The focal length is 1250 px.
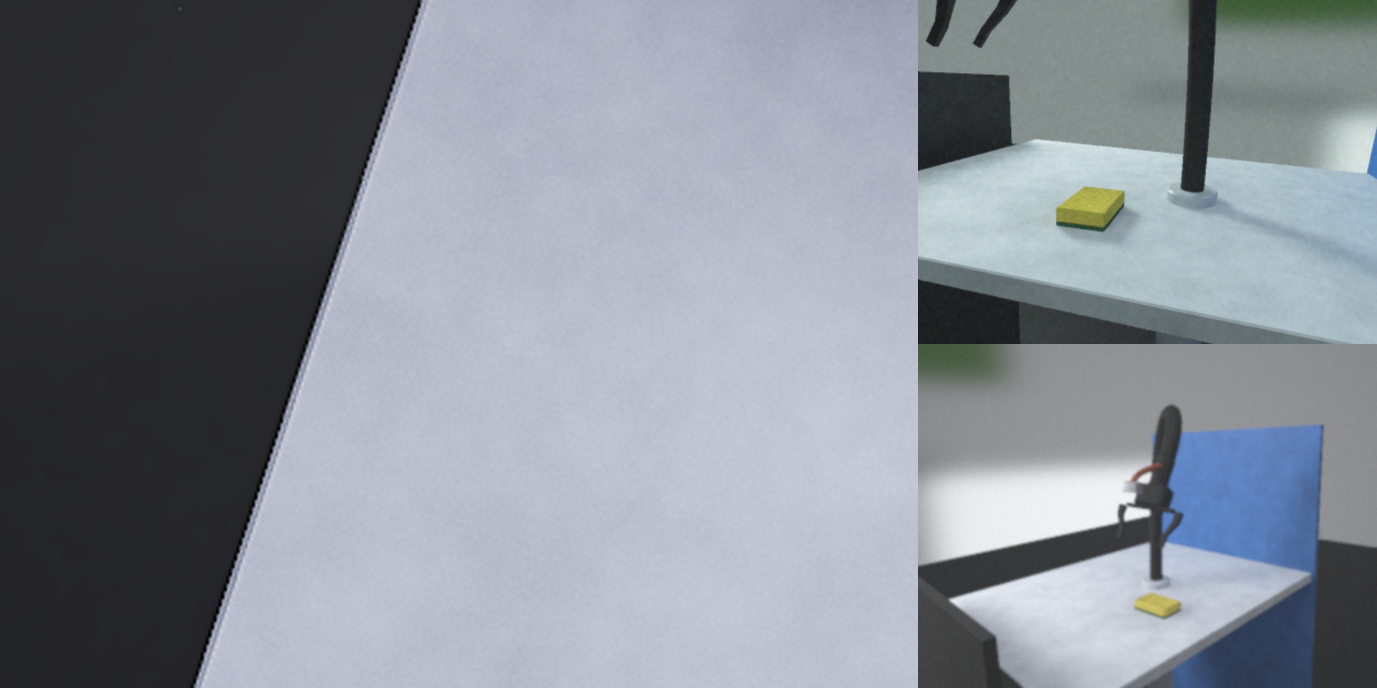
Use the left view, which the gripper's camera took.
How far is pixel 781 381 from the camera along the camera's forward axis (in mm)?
340

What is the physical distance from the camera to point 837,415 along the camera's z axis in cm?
33.7

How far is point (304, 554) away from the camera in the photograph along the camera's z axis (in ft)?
1.120

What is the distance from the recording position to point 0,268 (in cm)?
132.0

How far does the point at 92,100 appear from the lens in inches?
52.89
